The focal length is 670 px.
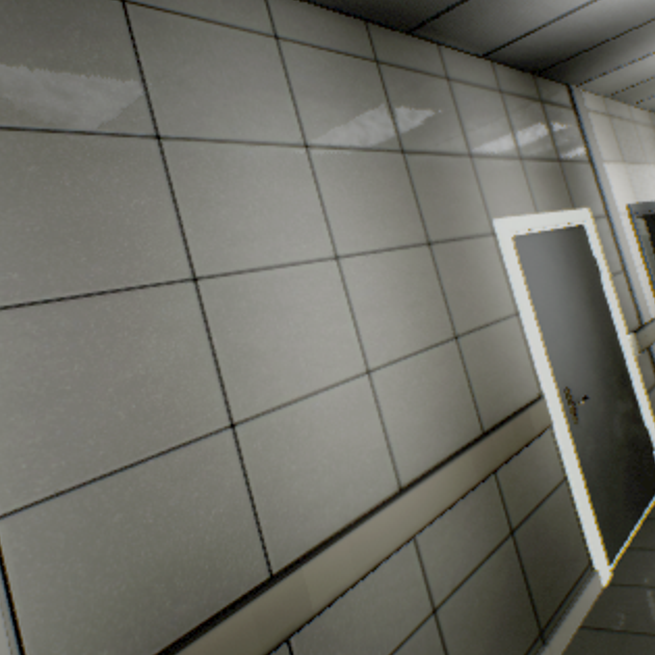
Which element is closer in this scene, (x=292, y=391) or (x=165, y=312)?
(x=165, y=312)

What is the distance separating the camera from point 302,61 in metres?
2.88

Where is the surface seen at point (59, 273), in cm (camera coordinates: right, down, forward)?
(-74, -15, 173)

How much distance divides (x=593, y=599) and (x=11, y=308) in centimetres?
361

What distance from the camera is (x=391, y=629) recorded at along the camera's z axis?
8.43 feet

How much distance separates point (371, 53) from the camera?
3.38m

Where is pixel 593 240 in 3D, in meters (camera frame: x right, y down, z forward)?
(2.04, -0.70, 5.50)

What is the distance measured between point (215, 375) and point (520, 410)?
2120mm

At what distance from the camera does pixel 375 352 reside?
285cm

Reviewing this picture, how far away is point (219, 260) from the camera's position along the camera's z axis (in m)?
2.23

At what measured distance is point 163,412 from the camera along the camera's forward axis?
193cm

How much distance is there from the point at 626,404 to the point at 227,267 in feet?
13.0

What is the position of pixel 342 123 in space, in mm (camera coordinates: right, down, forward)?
(53, -937, 3025)

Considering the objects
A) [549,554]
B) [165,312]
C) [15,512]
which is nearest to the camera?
[15,512]

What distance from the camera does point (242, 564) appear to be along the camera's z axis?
206cm

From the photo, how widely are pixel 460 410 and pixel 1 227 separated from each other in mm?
2333

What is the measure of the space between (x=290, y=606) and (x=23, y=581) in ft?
2.87

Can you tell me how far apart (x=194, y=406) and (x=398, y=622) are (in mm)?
1224

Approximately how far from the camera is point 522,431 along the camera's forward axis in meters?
3.68

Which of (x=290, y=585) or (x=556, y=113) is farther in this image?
(x=556, y=113)

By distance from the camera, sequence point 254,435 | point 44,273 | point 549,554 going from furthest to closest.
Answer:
point 549,554 > point 254,435 > point 44,273

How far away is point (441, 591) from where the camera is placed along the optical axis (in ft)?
9.44

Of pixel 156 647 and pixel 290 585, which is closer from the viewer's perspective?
pixel 156 647
